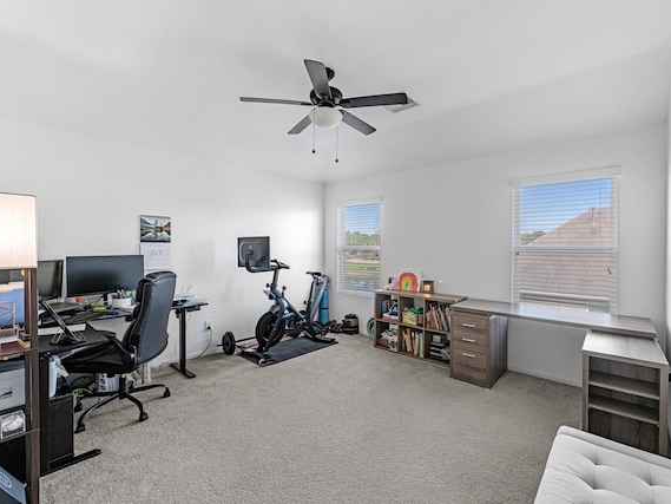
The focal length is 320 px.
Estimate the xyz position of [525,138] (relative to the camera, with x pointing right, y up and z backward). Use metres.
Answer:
(1.99, 1.19, -3.29)

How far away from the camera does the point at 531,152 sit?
11.4 ft

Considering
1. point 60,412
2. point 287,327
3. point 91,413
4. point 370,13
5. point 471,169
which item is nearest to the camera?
point 370,13

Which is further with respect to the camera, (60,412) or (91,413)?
(91,413)

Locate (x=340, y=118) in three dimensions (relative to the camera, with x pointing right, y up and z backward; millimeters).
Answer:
(38, 972, -2348)

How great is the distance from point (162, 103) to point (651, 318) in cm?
478

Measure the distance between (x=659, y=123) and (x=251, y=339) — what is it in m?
5.12

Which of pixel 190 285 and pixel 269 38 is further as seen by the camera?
pixel 190 285

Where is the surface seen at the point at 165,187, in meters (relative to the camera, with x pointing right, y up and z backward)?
(-2.01, 0.77, -3.91)

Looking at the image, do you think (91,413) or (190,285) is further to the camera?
(190,285)

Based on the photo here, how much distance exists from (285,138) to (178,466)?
126 inches

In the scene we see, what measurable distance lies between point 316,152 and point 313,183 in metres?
1.37

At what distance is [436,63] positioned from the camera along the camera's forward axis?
2.24m

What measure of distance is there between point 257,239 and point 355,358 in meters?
2.09

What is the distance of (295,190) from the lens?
5.33m

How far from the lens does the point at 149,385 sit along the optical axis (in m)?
3.18

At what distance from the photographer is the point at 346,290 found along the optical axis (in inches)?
216

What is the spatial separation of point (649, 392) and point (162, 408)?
11.8 feet

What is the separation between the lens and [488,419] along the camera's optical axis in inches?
103

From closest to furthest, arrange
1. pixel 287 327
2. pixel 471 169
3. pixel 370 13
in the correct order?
pixel 370 13 < pixel 471 169 < pixel 287 327

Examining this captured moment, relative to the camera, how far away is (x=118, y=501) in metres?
1.85

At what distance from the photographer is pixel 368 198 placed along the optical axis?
512 centimetres

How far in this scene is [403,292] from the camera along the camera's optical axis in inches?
173
